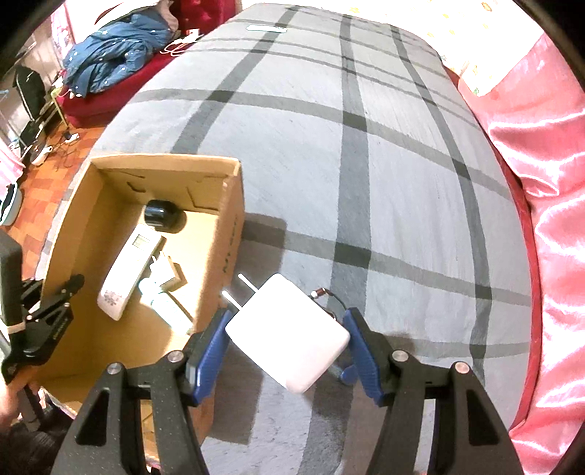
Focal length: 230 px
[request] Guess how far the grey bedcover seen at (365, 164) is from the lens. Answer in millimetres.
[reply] Somewhere near 369 mm.
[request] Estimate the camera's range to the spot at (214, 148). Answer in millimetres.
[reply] About 341 mm from the camera.
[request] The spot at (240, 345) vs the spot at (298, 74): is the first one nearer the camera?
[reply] yes
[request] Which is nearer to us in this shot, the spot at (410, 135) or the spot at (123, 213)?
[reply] I'd say the spot at (123, 213).
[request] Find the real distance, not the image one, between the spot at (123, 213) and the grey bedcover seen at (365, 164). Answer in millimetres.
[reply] Approximately 423 mm.
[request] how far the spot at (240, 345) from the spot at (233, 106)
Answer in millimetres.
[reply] About 459 mm.
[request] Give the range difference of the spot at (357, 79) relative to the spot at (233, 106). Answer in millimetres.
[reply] It's 105 mm deeper.
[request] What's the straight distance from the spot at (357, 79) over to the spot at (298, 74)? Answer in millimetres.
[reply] They're about 178 mm apart.
